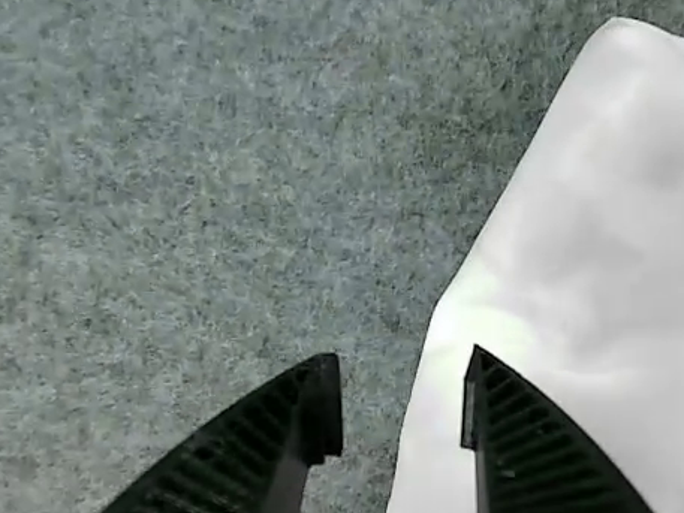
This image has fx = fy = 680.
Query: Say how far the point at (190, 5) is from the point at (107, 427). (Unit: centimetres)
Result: 11.5 centimetres
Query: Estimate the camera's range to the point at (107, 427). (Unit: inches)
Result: 7.5 inches
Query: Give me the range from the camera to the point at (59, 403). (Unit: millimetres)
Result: 189 millimetres
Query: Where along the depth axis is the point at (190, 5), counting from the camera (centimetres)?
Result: 17.2 centimetres
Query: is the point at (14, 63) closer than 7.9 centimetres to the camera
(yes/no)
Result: No
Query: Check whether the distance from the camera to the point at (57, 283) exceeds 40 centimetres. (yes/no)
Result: No
